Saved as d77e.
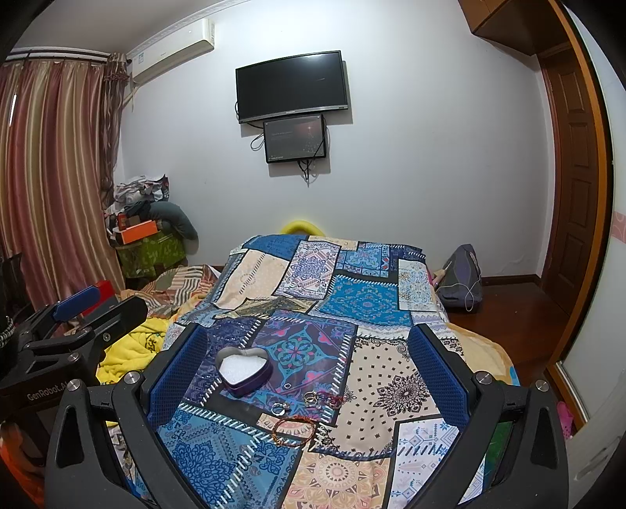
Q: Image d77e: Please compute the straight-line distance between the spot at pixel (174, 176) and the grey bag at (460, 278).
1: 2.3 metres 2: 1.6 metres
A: 1: 2.3 metres
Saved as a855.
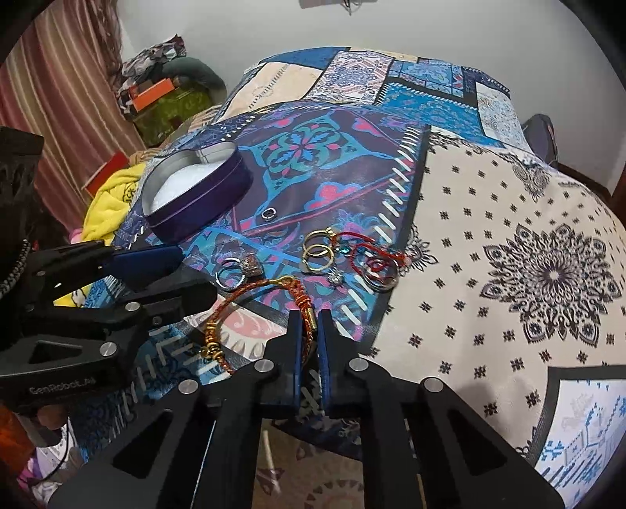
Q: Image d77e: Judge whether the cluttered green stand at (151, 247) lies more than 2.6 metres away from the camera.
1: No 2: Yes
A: 1: No
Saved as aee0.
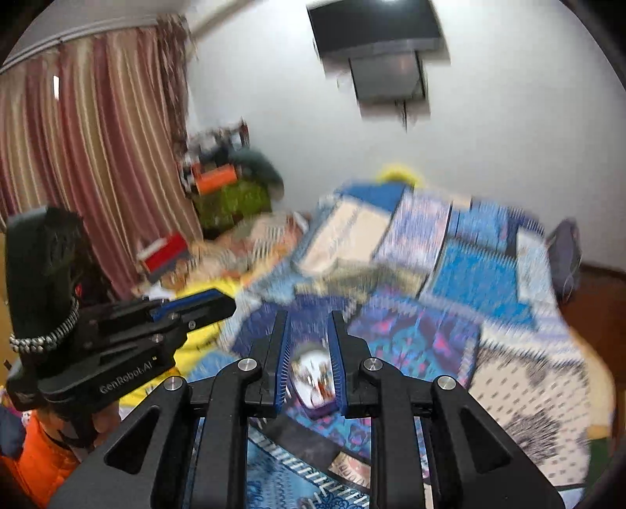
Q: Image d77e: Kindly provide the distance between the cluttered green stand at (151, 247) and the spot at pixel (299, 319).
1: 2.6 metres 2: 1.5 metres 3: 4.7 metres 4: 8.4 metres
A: 2: 1.5 metres
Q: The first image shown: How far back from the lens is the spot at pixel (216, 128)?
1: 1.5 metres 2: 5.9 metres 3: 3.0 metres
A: 1: 1.5 metres
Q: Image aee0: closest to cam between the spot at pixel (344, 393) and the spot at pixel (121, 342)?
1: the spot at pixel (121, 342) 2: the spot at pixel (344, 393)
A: 2: the spot at pixel (344, 393)
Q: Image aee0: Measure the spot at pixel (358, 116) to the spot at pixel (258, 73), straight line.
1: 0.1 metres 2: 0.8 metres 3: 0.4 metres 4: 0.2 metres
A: 2: 0.8 metres
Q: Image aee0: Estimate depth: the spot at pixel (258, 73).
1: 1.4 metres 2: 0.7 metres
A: 1: 1.4 metres
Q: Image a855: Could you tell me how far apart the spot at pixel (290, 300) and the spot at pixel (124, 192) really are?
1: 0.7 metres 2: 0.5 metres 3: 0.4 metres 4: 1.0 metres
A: 2: 0.5 metres
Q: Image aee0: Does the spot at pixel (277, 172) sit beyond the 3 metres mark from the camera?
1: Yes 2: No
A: 2: No
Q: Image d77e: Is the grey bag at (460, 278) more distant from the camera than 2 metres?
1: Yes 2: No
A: 2: No
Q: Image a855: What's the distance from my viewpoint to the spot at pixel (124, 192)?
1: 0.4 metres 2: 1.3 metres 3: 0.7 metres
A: 1: 0.4 metres
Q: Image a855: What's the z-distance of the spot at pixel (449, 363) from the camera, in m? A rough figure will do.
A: 0.1 metres
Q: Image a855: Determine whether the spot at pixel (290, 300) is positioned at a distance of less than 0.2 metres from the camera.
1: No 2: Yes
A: 2: Yes
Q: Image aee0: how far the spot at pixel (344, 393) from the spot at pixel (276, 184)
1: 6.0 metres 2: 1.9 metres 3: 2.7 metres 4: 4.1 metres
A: 2: 1.9 metres
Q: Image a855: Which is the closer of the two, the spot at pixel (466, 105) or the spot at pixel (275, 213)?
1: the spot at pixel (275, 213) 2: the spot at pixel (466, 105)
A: 1: the spot at pixel (275, 213)
